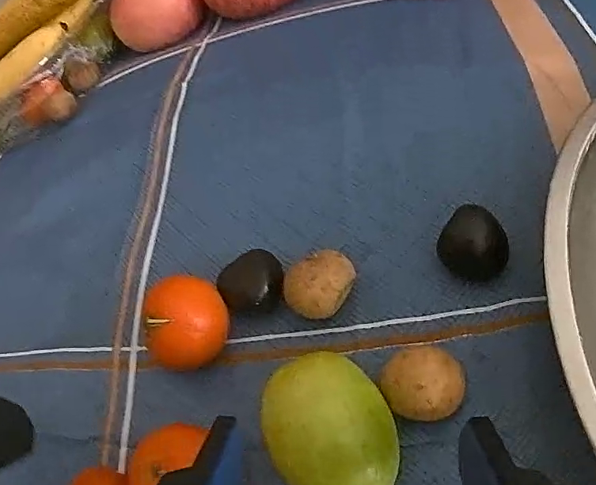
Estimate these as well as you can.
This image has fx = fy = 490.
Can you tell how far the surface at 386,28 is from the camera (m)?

0.265

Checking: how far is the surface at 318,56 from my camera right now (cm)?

26.8

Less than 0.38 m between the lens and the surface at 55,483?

Yep.

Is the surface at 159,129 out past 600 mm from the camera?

Nope.

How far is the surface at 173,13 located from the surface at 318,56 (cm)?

13.5

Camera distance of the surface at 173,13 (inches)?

12.8

